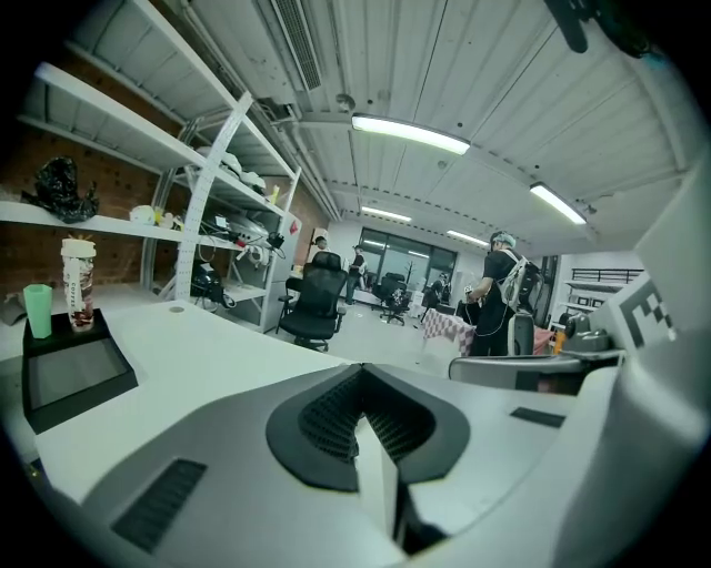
- pixel <241, 313> z distance from camera (feet): 5.4
- pixel <453, 205> z distance from camera (feet): 10.2
- pixel <432, 143> z distance from camera (feet): 4.4
